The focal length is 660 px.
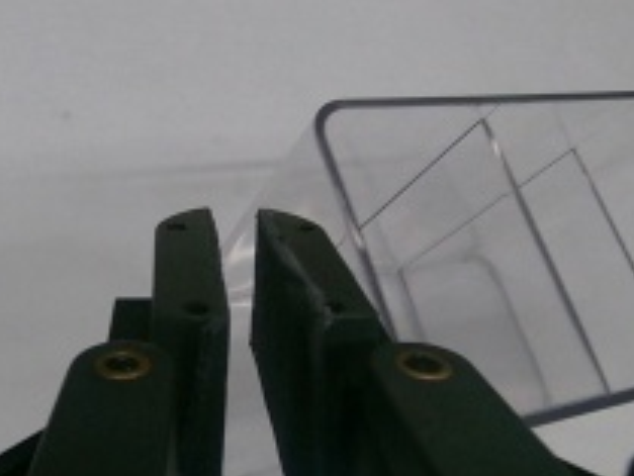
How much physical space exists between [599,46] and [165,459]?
35.2 cm

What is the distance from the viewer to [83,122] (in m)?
0.21

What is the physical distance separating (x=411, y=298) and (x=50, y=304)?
0.12 m

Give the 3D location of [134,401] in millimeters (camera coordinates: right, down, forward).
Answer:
(-19, 17, 67)

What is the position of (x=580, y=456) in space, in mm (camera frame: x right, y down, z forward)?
(88, 75, 242)

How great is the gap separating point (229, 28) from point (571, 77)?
0.17 metres

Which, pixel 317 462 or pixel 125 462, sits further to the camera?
pixel 317 462

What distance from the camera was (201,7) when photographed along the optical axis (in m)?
0.26

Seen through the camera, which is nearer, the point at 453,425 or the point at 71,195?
the point at 453,425

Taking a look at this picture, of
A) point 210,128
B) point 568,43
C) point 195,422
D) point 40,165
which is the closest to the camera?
point 195,422

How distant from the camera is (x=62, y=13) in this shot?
228mm

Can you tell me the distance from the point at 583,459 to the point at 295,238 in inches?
7.06

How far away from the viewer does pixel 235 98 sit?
24.5cm

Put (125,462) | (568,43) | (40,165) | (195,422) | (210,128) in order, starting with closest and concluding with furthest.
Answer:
1. (125,462)
2. (195,422)
3. (40,165)
4. (210,128)
5. (568,43)

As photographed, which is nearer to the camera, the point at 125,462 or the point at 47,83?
the point at 125,462

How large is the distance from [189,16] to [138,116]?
2.13 inches

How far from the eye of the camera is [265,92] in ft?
0.83

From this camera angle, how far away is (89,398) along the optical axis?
66mm

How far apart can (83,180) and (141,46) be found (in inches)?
2.45

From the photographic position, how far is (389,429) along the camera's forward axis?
0.07m

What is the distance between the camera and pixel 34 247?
0.19m

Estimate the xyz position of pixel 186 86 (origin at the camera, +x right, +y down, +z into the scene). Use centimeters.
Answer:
(-4.8, -5.5, 23.7)

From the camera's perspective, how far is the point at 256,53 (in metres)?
0.26
